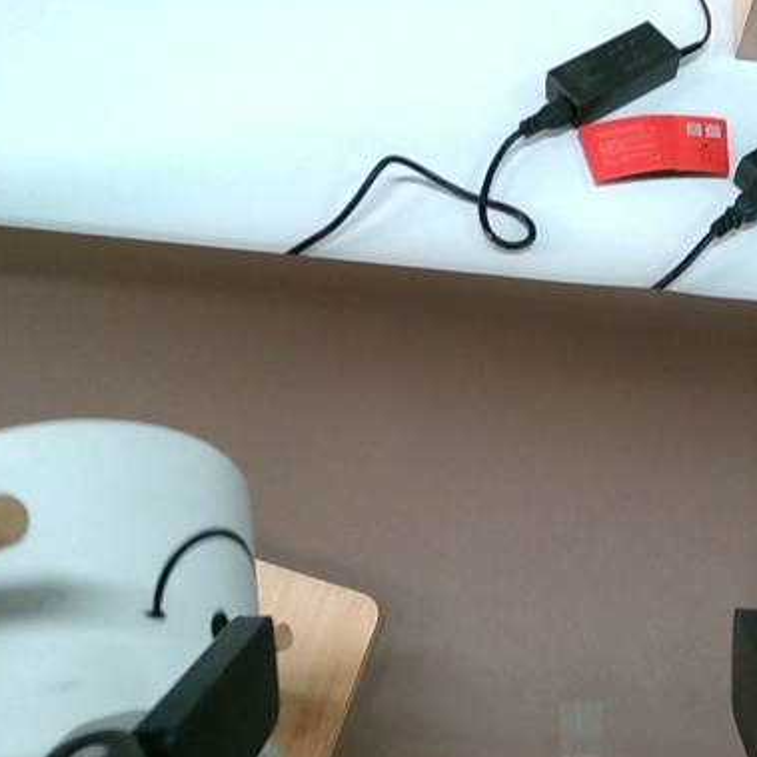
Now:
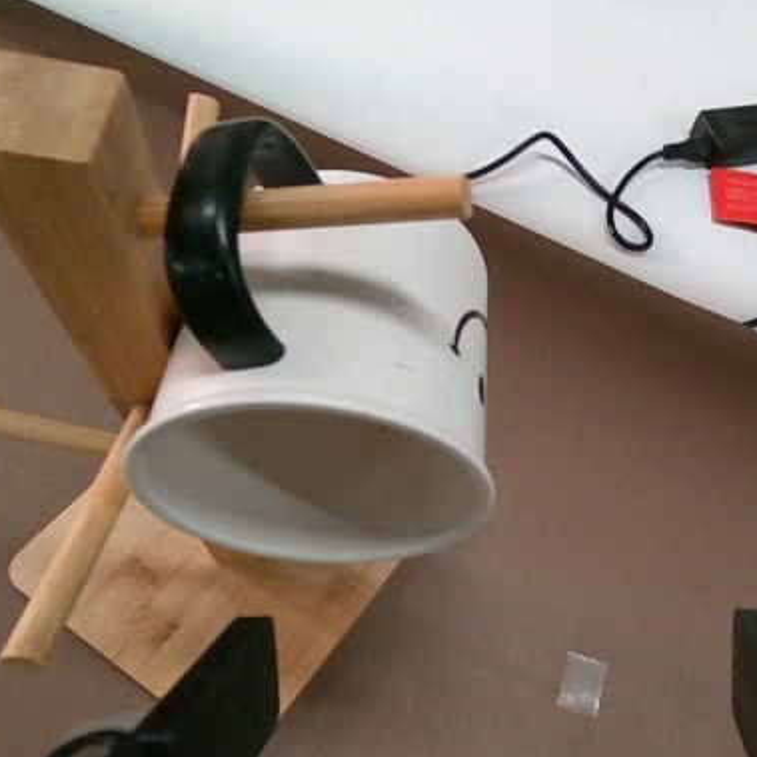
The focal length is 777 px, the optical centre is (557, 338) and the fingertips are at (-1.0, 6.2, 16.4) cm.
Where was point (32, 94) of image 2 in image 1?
out of view
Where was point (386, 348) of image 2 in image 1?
[41, 670]
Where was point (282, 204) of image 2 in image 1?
out of view
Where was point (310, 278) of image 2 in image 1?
out of view
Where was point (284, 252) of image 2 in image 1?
out of view
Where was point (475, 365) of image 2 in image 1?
[201, 606]
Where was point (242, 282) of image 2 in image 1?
out of view
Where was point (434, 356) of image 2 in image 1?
[120, 642]
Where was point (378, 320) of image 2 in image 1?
[30, 634]
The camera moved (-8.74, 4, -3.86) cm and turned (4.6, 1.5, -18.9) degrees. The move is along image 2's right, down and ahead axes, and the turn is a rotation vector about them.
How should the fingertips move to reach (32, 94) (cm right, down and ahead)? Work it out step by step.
In image 1: out of view, so can't triangulate
Depth ≈ 15.2 cm
Right of the camera = (x − centre x) × depth ÷ focal length = (32 − 557) × 15.2 ÷ 777 = -10.3 cm
Down from the camera = (y − centre y) × depth ÷ focal length = (94 − 338) × 15.2 ÷ 777 = -4.8 cm
Offset = (right, down, depth) − fingertips = (-10.3, -4.8, 15.2) − (-1.0, 6.2, 16.4) = (-9.3, -11.0, -1.2) cm
Between the fingers? no
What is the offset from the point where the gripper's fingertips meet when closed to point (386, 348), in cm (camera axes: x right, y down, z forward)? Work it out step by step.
In image 1: (41, 670)
Lens distortion: small
Corrected for the turn = (41, 670) rotated by (-4.6, -1.5, 18.9) degrees = (-99, 552)
Parallax in x = -99 − 386 = -485 px
Pixels from centre = -99 − 557 = -656 px
Depth = (focal length × move right − pixels from centre × move ahead) ÷ parallax = (777 × (-8.74) − (-656) × (-3.86)) ÷ (-485) = (-6790.98 − 2532.16) ÷ (-485) = -9323.14 ÷ (-485) = 19.2 cm
Right of the camera = (x − centre x) × depth ÷ focal length = (386 − 557) × 19.2 ÷ 777 = -4.2 cm
Down from the camera = (y − centre y) × depth ÷ focal length = (348 − 338) × 19.2 ÷ 777 = 0.2 cm
Offset = (right, down, depth) − fingertips = (-4.2, 0.2, 19.2) − (-1.0, 6.2, 16.4) = (-3.2, -6.0, 2.8) cm
Between the fingers? no
